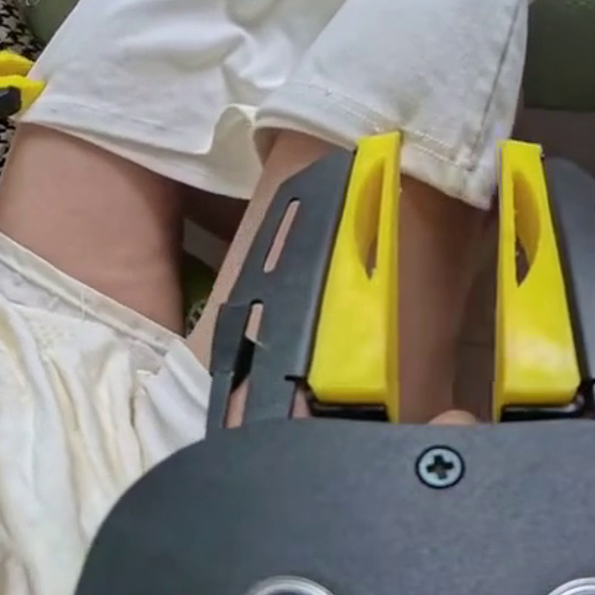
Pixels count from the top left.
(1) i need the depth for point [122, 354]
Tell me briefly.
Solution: From the viewpoint of this photo, point [122, 354] is 29.8 centimeters away.
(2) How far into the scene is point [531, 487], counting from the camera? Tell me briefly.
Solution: Looking through the camera, point [531, 487] is about 4.7 centimeters away.
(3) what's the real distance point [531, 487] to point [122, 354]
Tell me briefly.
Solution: Straight-line distance, point [531, 487] to point [122, 354]: 29.5 centimeters.
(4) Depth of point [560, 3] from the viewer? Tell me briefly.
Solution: Measured from the camera, point [560, 3] is 23.2 centimeters away.
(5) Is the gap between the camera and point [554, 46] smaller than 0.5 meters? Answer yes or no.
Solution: yes
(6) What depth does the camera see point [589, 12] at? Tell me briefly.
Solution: From the viewpoint of this photo, point [589, 12] is 22.2 centimeters away.
